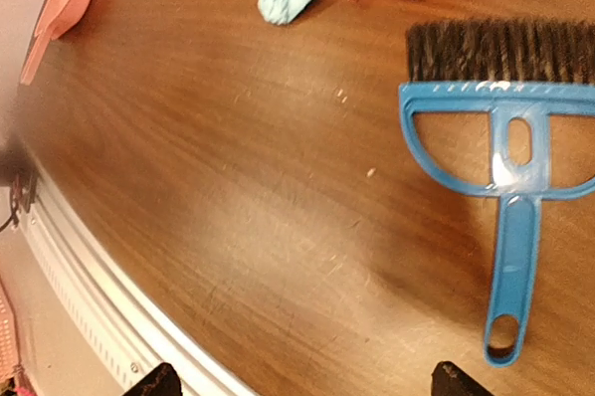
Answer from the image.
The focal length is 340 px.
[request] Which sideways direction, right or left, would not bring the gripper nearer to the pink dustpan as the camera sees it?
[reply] right
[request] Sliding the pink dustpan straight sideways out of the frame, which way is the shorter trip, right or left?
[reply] left
